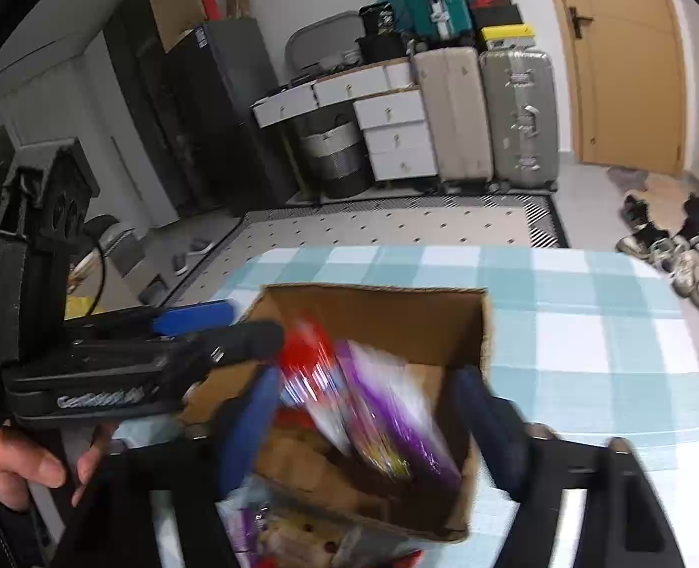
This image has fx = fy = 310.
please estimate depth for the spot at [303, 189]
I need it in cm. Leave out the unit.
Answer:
199.5
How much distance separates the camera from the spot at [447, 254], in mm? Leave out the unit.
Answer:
399
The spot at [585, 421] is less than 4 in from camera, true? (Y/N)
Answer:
N
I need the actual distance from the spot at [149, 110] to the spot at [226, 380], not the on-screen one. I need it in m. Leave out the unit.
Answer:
2.698
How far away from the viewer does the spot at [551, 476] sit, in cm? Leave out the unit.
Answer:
5.4
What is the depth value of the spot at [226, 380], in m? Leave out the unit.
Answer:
0.226
